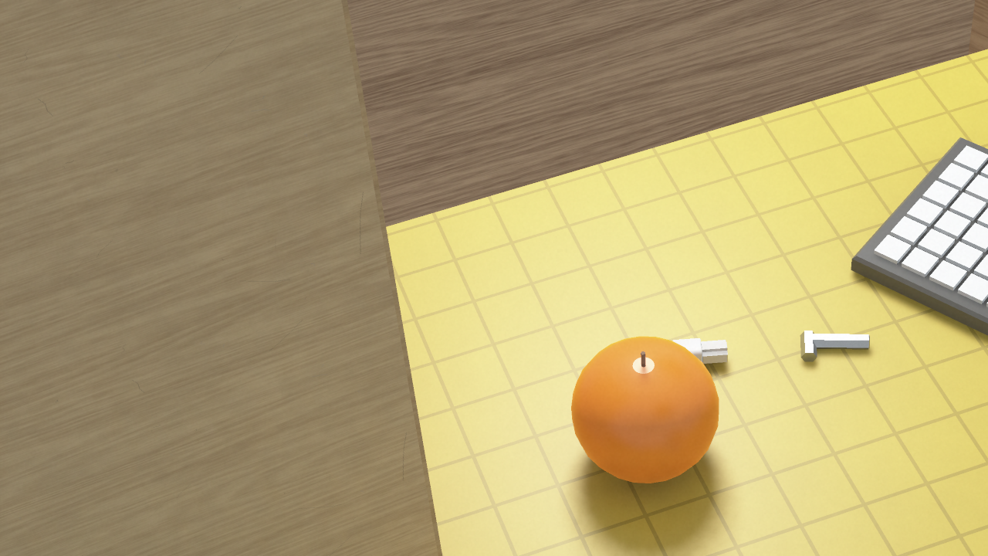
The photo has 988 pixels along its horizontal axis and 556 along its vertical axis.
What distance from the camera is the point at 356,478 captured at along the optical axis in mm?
961

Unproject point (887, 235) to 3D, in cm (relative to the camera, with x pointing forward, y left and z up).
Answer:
(118.6, -23.9, 2.6)

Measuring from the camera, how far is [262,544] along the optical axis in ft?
3.171

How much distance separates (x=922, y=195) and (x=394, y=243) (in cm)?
33.2

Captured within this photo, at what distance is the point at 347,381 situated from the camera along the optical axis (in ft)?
2.987

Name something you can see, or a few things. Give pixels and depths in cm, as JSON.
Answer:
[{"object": "hex key", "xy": [830, 343], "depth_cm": 114.5}]

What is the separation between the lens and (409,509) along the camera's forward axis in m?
0.995

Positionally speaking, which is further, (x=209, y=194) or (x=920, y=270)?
(x=920, y=270)

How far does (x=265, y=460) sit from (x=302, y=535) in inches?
2.61

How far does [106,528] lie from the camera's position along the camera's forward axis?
911mm

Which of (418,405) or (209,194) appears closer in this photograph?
(209,194)

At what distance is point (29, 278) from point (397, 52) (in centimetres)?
194.7

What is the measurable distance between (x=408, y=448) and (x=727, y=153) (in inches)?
15.78

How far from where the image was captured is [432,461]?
1117 mm

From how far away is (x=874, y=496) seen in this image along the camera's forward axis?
1.076m

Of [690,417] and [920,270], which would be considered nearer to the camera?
[690,417]

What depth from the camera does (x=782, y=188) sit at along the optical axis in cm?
124.5

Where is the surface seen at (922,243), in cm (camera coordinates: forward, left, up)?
(117.9, -25.9, 2.1)
